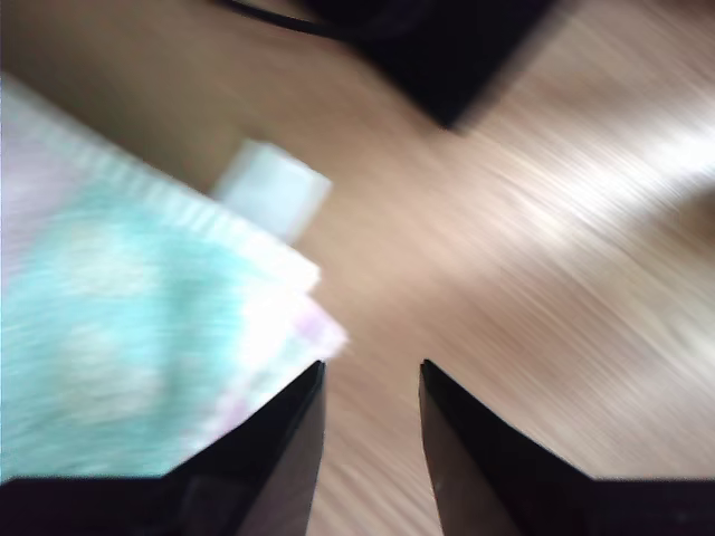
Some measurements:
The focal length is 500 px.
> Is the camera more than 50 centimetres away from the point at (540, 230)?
No
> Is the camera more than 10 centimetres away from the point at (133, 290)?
Yes
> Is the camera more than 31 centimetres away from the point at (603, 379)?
No
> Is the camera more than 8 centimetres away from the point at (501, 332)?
Yes
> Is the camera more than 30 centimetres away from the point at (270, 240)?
No
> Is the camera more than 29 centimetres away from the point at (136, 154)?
No
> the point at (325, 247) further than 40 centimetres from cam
No
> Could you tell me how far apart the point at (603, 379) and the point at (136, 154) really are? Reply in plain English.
As the crow flies, the point at (603, 379) to the point at (136, 154) is 19.3 centimetres.
